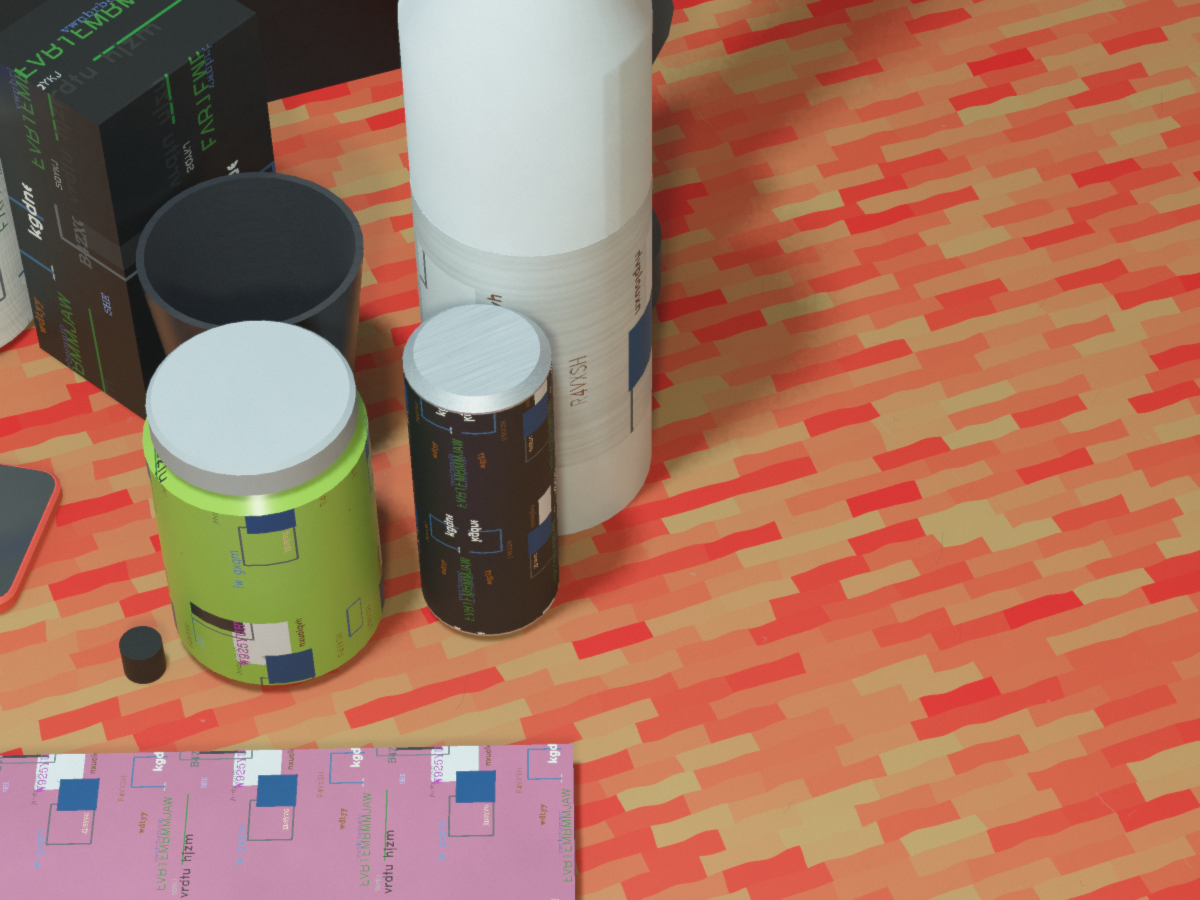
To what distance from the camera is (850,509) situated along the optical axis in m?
1.250

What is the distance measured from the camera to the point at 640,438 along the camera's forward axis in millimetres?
1236

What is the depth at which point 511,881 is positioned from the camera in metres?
1.121

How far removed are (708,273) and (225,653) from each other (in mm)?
286

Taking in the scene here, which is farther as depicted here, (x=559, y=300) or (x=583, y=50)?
(x=559, y=300)

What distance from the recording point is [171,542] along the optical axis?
114.9 centimetres

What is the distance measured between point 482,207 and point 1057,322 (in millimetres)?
309

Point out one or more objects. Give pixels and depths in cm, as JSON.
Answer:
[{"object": "cap", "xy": [142, 654], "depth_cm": 118.7}, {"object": "box", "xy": [118, 157], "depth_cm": 117.9}]

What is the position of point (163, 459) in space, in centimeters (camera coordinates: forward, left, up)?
(112.0, 15.4, -0.3)

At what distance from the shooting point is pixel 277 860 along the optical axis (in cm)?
112.8

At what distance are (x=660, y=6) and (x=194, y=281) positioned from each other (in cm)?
21.1

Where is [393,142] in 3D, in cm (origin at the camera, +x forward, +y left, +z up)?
(139.3, 9.1, 13.5)

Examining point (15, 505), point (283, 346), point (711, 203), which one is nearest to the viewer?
point (283, 346)

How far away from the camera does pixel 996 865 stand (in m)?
1.138

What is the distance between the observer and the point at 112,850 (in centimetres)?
113.1

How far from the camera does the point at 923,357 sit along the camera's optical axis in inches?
51.32

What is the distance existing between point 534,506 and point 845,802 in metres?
0.156

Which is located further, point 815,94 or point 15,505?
point 815,94
